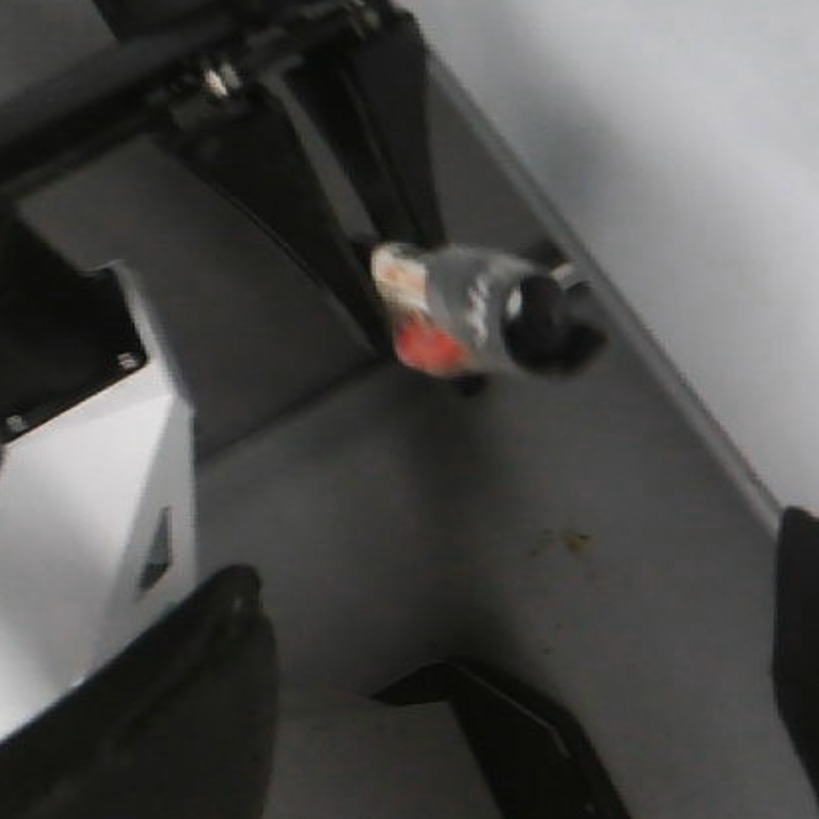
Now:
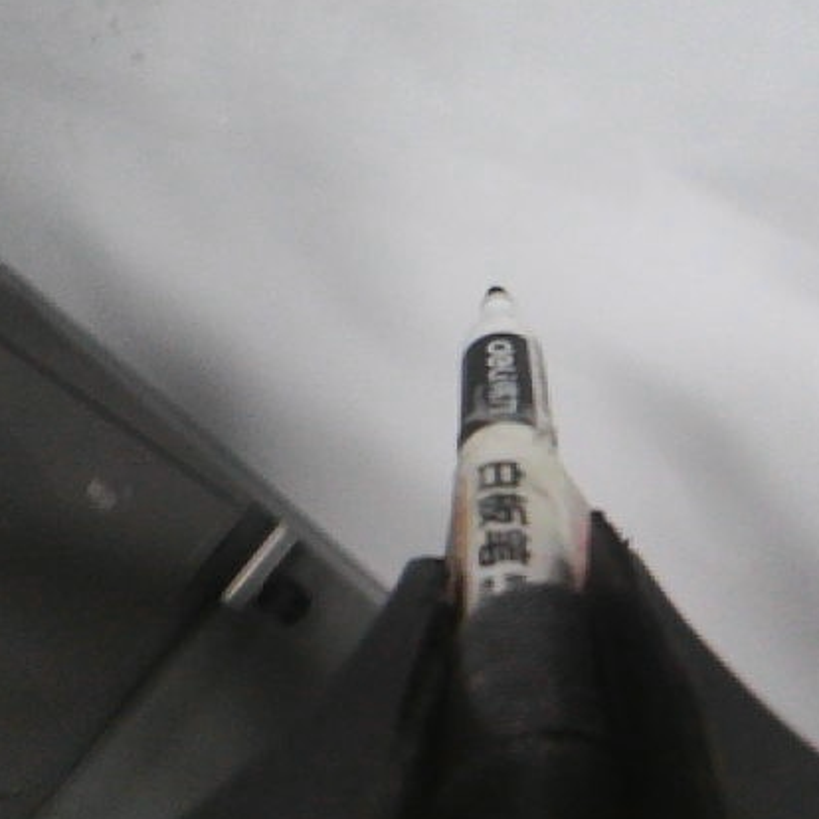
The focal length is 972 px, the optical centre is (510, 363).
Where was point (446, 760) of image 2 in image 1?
on the gripper
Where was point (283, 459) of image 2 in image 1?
[636, 265]
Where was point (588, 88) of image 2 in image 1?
out of view
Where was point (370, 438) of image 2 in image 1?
[752, 279]
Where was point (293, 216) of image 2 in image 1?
[788, 61]
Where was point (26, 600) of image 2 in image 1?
[266, 286]
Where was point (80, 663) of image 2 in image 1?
[281, 356]
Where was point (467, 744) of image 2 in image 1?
on the gripper
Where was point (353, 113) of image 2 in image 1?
out of view
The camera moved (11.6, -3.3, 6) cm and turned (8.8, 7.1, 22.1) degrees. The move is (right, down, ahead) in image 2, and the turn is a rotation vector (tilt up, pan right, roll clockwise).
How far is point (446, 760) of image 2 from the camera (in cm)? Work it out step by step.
Same point in image 1: it moves with the camera, so can't triangulate
Depth by eye: about 7.6 cm
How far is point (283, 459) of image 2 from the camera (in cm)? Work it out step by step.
Same point in image 1: (636, 265)
Lens distortion: small
With the camera's turn undone = (636, 265) rotated by (-8.8, -7.1, -22.1) degrees = (500, 395)
Shift in x = 500 - 283 = 217 px
Pixels from centre = 500 - 510 = -10 px
Depth = (focal length * move right - pixels from centre * move ahead) / shift = (972 * 11.6 - (-10) * 6) / 217 = (11275.2 - (-60)) / 217 = 11335.2 / 217 = 52.2 cm
